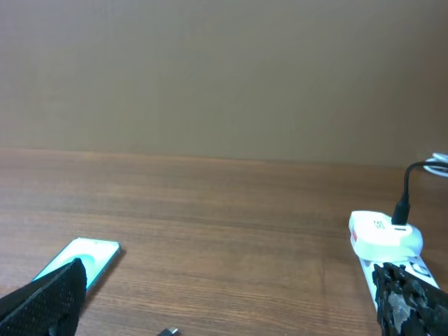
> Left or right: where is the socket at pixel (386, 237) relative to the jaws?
right
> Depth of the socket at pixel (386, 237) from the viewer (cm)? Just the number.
32.2
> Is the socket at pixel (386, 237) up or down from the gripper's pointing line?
down
